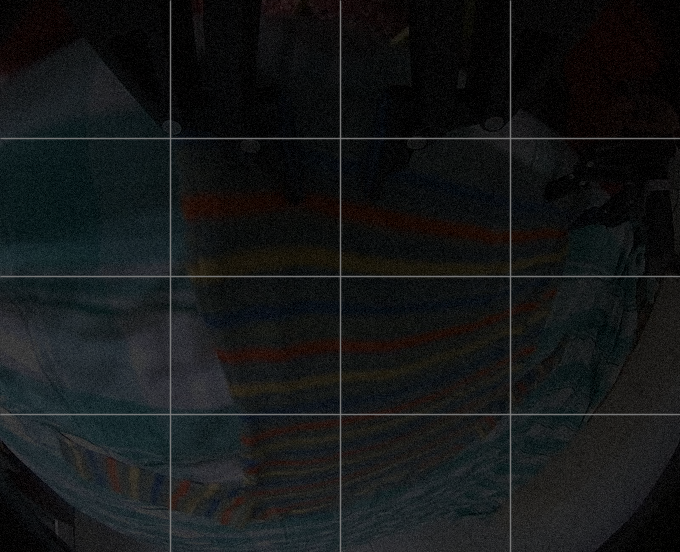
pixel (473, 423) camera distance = 322 millimetres
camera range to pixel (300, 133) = 91 millimetres
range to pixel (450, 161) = 119 millimetres
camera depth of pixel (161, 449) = 136 millimetres
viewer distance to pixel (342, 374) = 155 millimetres
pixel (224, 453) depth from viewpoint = 158 millimetres
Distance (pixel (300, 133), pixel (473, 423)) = 454 millimetres
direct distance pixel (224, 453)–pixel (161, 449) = 57 millimetres
